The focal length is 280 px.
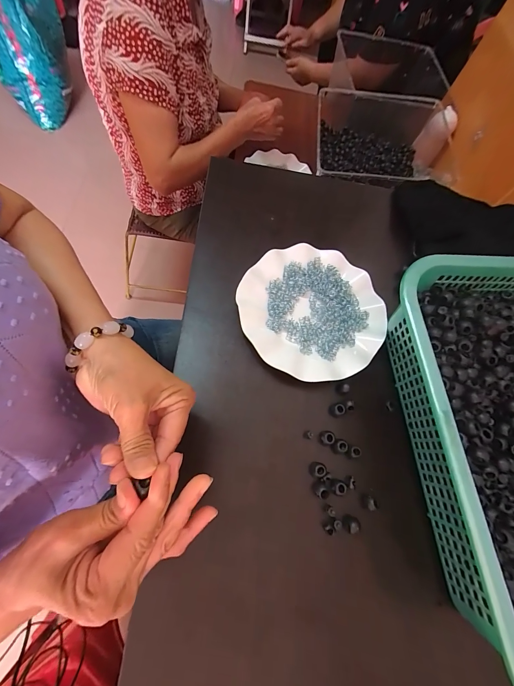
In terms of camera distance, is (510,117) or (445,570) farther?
(510,117)

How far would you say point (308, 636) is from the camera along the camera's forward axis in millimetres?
275

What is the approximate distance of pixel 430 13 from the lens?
2.771ft

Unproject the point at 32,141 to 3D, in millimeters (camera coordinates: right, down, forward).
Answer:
(-1203, -1078, 1504)

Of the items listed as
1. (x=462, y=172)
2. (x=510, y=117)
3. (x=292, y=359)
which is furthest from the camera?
(x=462, y=172)

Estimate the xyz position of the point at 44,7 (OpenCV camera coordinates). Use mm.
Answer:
(-800, -1264, 1060)

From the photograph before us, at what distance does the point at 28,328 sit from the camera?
191 millimetres

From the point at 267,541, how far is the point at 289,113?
1.17 metres

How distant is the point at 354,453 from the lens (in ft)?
1.03

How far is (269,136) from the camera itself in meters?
0.64

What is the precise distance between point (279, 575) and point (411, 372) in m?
0.25

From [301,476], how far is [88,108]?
1.87 m

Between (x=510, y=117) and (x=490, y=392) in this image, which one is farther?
(x=510, y=117)

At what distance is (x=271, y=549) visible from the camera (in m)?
0.28

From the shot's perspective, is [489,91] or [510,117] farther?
[489,91]

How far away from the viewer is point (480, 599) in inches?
9.27

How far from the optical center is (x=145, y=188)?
72.2cm

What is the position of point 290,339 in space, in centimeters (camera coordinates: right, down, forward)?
(4.2, -0.4, 35.5)

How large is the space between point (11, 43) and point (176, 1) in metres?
1.09

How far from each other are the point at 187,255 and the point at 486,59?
1111mm

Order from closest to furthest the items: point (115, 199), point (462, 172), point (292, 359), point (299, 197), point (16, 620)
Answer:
point (16, 620)
point (292, 359)
point (299, 197)
point (462, 172)
point (115, 199)

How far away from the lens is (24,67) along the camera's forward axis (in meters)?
1.10

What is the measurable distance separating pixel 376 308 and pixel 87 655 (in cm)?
71.0
